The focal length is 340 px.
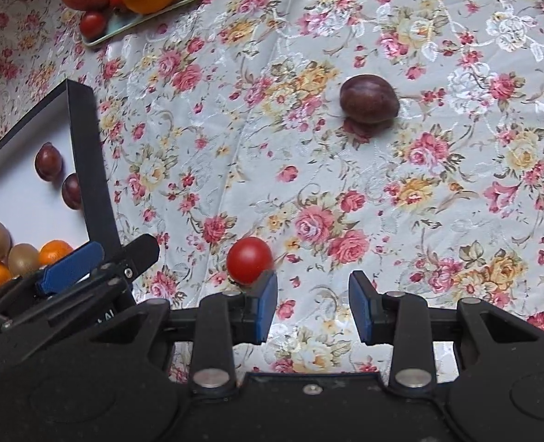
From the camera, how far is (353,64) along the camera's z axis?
9.16 inches

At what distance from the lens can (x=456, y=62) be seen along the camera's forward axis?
207mm

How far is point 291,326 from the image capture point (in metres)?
0.251

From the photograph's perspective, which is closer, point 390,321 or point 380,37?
point 390,321

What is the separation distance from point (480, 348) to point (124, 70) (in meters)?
0.360

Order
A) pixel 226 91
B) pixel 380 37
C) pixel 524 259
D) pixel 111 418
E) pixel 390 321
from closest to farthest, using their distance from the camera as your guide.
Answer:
pixel 111 418 < pixel 390 321 < pixel 524 259 < pixel 380 37 < pixel 226 91

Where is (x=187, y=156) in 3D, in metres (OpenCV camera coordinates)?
(-0.071, -0.052, 0.279)

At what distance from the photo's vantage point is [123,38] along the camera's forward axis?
1.004ft

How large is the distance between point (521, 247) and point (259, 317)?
0.205 meters

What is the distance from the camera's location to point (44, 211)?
1.131 ft

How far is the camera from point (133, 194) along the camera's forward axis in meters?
0.300

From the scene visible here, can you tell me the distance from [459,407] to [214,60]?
0.293m

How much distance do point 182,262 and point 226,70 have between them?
0.537 ft

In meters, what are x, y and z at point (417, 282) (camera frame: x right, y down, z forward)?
(0.101, 0.045, 0.224)

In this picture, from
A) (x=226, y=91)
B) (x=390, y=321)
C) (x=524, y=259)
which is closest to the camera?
(x=390, y=321)

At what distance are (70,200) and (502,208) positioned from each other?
365 millimetres

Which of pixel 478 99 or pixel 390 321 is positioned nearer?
pixel 390 321

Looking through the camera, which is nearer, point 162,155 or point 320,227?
point 320,227

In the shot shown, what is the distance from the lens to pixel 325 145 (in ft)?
0.794

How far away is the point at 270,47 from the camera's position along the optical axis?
9.97 inches

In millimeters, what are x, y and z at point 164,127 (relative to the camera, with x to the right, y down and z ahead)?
(-96, -80, 287)

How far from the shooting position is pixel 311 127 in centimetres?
24.5

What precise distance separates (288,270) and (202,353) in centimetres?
18.9
